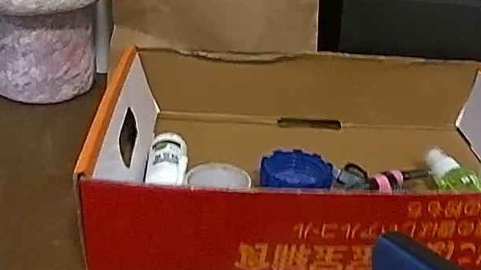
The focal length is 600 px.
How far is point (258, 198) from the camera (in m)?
0.309
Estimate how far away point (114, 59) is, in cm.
60.5
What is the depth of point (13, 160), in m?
0.470
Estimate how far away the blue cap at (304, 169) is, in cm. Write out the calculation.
Actual size ≈ 5.4 cm
Edge pixels: (259, 168), (331, 170)
Size in the image = √((331 - 259)² + (170 - 168)²) = 72 px
Depth = focal length · actual size / size in the image = 600 · 5.4 / 72 = 45.0 cm
